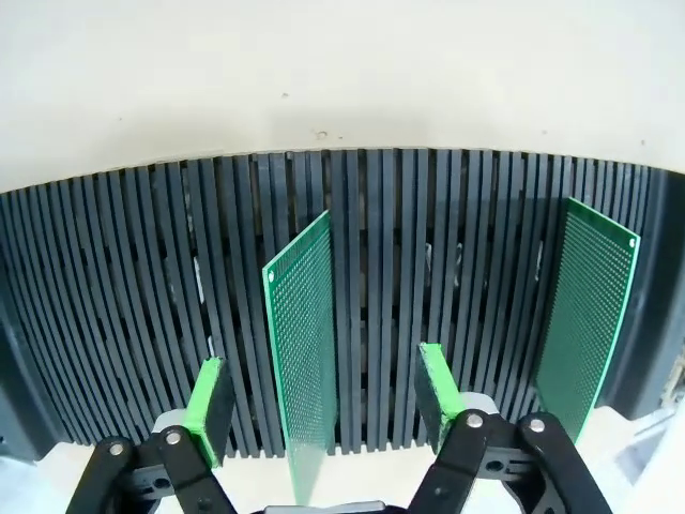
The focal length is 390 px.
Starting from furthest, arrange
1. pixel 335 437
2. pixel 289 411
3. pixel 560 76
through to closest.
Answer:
1. pixel 335 437
2. pixel 560 76
3. pixel 289 411

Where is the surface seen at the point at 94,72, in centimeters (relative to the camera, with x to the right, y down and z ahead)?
(-13.1, -10.1, 15.5)

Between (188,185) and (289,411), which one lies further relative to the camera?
(188,185)

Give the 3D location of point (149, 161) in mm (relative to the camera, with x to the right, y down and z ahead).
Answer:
(-99, -53, 175)

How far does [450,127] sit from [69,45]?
21.2 cm

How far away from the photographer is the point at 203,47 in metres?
0.159

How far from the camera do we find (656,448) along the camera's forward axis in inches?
14.15

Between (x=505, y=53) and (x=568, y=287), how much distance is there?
0.127 meters

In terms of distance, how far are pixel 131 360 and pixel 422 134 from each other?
0.194 metres

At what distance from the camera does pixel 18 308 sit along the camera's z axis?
171 mm

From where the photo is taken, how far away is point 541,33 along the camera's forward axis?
167 millimetres

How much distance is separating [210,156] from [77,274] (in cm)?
9.3

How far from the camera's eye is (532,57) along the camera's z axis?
6.77 inches

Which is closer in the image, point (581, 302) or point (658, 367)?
point (581, 302)

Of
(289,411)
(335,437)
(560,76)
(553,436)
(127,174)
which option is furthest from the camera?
(335,437)

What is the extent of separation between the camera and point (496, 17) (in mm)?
164

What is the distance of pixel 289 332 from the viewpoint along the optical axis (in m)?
0.123

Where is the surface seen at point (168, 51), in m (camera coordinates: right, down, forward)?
(-0.087, -0.106, 0.158)

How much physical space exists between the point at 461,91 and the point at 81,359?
25.4cm

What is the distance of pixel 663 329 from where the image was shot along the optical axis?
18.8 cm

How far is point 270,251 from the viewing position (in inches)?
6.84

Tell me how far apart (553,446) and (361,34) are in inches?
7.23

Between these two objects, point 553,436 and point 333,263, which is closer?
point 553,436
